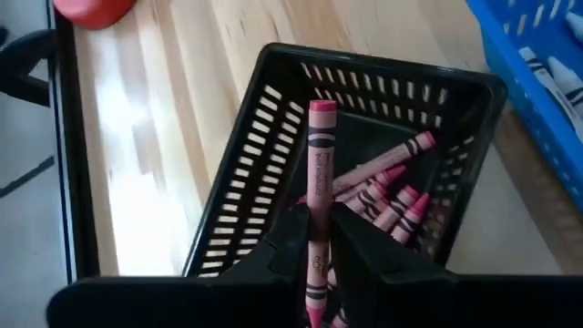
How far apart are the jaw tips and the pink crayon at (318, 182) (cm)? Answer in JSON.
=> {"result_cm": 2.1}
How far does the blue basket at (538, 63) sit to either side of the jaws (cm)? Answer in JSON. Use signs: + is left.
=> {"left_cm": -10.8}
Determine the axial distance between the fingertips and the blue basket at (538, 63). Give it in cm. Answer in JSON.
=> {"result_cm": 5.4}
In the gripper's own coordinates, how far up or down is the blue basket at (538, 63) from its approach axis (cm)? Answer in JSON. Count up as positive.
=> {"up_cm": 5.4}
